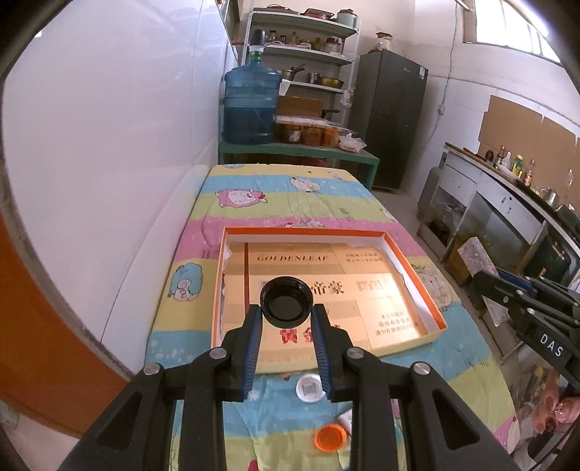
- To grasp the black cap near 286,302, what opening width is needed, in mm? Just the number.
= 30
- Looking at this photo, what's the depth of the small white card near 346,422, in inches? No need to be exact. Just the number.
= 6
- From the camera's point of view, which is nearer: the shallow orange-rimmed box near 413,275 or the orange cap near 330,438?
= orange cap
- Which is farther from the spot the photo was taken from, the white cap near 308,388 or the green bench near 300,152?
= green bench
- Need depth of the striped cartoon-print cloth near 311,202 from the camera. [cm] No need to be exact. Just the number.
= 53
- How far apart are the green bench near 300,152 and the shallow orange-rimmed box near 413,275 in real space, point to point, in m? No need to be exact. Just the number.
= 0.83
